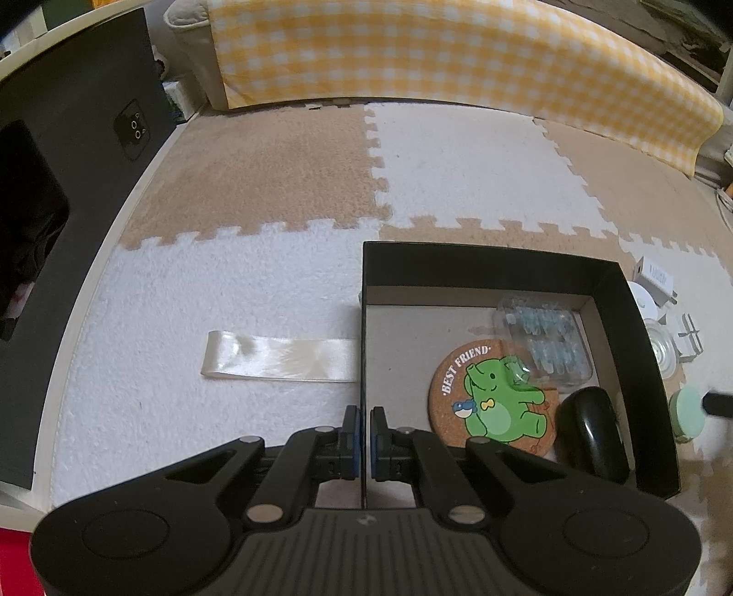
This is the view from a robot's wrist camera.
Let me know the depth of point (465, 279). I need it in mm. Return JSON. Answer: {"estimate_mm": 232}
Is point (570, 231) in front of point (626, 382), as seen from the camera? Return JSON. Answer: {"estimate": false}
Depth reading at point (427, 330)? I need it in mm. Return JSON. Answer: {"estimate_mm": 250}
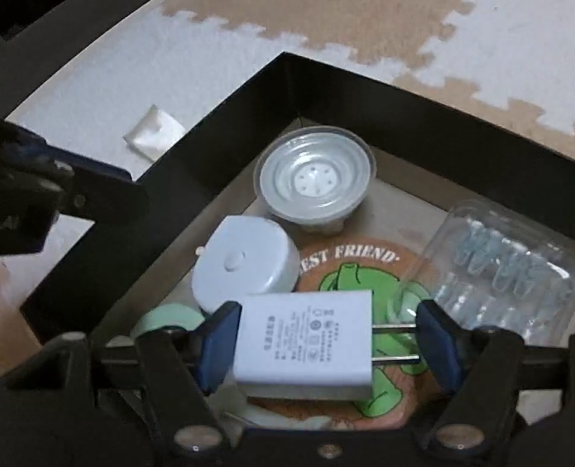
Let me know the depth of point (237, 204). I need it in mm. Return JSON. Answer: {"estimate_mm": 240}
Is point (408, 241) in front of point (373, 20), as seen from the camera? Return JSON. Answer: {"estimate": true}
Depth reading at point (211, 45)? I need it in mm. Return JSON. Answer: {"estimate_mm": 354}
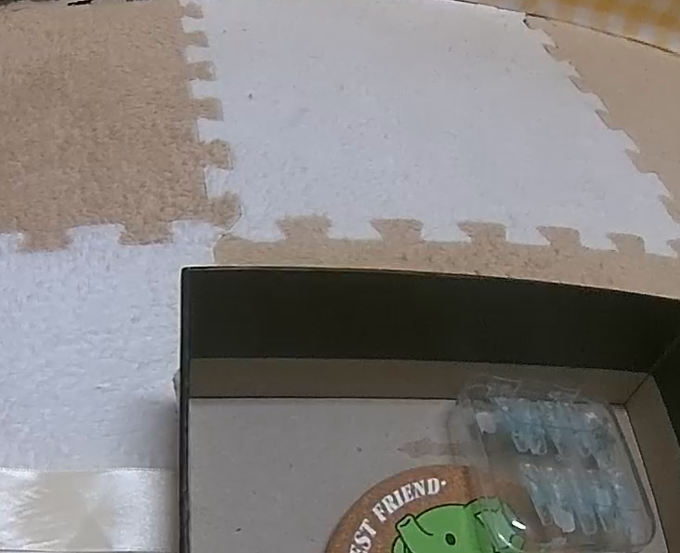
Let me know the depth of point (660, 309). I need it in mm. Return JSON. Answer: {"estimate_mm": 246}
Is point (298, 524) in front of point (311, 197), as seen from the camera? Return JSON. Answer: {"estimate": true}
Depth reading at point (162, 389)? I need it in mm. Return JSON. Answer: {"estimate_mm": 253}
